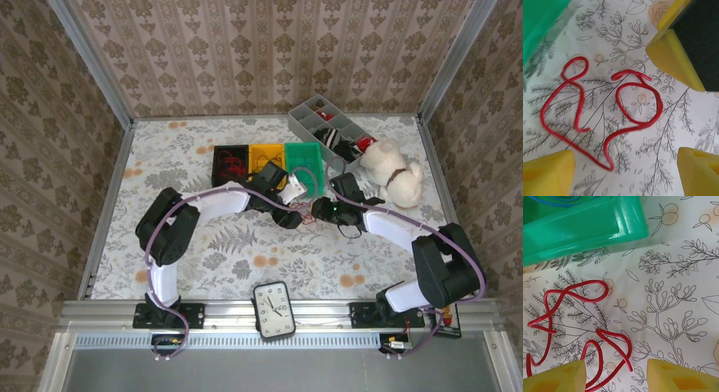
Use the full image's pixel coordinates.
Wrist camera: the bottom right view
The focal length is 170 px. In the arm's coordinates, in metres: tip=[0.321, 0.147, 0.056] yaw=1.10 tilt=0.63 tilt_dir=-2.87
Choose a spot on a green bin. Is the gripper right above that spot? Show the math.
Green bin: pixel (564, 227)
Going straight down, the gripper lands at: (640, 348)
Offset right in the picture ~ -0.033 m
Offset up in the picture ~ 0.082 m
Picture right, in the arm's axes = (cos(yaw), sin(yaw)) = (cos(1.10), sin(1.10)) = (0.454, 0.891)
Picture up, in the arm's axes = (-sin(yaw), cos(yaw)) = (-0.891, 0.454)
Move = offset right * picture right + offset up * picture up = -0.033 * (0.454, 0.891) + 0.082 * (-0.891, 0.454) = (-0.088, 0.008) m
New position = tip + move = (0.321, 0.147) + (-0.088, 0.008) = (0.233, 0.155) m
Length of the move = sqrt((-0.088)**2 + 0.008**2) = 0.088 m
Lined up (within 0.02 m)? 0.088 >= 0.02, so no
